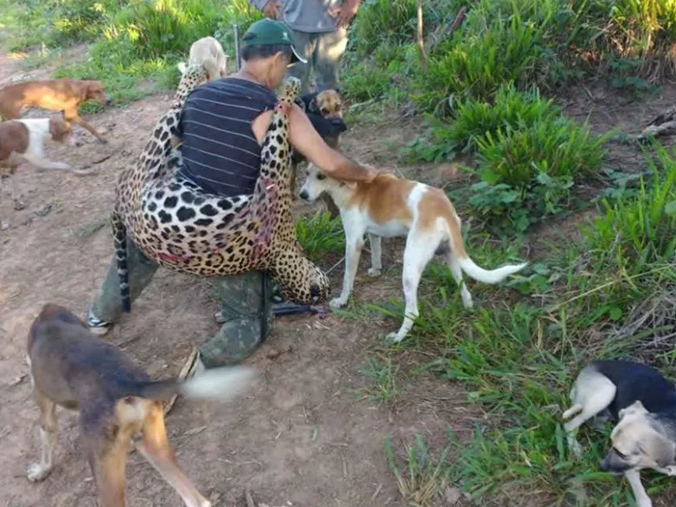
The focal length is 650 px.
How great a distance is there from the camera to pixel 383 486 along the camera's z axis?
9.93 ft

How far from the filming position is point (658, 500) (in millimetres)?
2783

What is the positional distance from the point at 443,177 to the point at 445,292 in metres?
1.51

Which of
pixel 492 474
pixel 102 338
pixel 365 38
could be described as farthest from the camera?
pixel 365 38

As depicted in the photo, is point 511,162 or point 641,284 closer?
point 641,284

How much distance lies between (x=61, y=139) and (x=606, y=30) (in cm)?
522

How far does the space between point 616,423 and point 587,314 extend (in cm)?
74

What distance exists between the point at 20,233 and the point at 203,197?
3177 millimetres

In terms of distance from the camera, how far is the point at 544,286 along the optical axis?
3814mm

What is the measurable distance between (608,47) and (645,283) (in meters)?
3.15

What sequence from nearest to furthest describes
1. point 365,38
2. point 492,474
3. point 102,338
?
1. point 492,474
2. point 102,338
3. point 365,38

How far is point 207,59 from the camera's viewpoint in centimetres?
671

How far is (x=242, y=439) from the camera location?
11.0ft

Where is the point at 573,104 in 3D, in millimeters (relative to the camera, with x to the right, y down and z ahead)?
(2079, -1320, 5794)

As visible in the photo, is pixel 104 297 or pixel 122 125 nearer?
pixel 104 297

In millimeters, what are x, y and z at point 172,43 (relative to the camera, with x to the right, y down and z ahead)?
(-2352, -2976, 9223)

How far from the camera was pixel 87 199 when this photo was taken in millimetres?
6078

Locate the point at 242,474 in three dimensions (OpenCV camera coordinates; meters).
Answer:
(-0.47, 1.07, 3.16)

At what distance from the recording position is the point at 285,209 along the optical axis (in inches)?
143

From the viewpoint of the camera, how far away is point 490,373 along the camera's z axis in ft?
11.1

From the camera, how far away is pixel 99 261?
505 cm

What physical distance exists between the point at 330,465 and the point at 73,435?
1395mm
